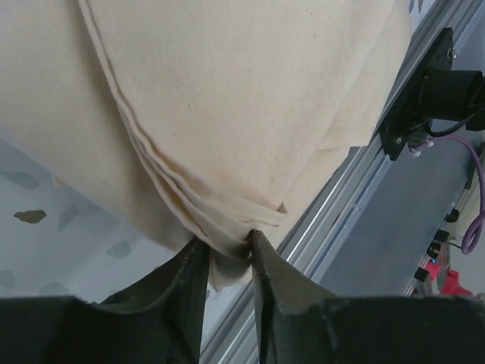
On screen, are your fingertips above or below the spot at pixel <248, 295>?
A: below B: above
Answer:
B
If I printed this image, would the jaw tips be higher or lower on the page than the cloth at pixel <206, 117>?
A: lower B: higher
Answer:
A
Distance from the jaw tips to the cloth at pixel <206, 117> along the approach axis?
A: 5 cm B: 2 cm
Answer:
B
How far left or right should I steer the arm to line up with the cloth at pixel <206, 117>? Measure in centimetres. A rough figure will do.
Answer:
1 cm to the left.
